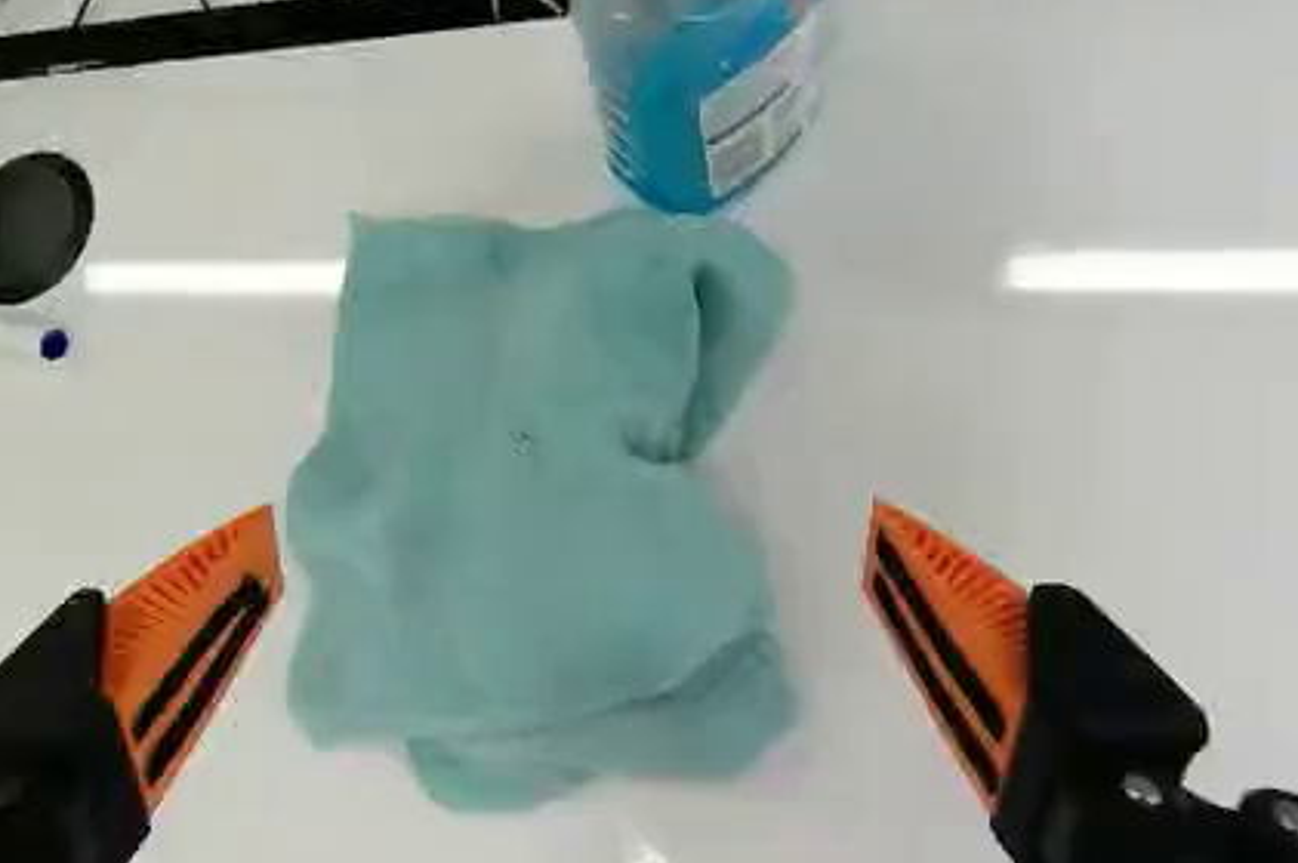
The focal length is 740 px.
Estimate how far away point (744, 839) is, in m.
0.270
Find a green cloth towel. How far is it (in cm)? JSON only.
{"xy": [538, 611], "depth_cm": 25.3}
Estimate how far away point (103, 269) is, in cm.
38.9
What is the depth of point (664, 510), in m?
0.255
